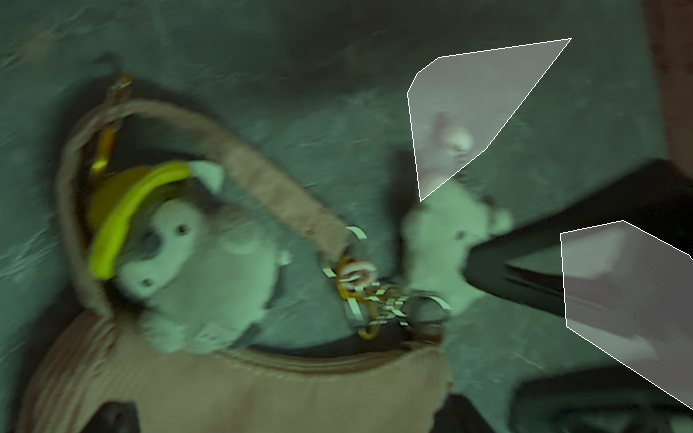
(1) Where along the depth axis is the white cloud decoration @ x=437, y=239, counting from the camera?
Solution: about 36.3 cm
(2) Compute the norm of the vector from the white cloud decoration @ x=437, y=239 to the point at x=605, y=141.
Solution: about 33.8 cm
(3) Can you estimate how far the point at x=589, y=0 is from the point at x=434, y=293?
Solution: about 40.2 cm
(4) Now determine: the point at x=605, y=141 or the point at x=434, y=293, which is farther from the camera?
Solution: the point at x=605, y=141
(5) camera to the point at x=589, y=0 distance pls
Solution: about 59.8 cm
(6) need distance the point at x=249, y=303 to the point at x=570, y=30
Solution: about 47.9 cm
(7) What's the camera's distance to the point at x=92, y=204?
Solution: about 22.1 cm
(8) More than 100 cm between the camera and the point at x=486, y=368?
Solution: no
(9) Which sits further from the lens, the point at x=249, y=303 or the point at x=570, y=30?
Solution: the point at x=570, y=30
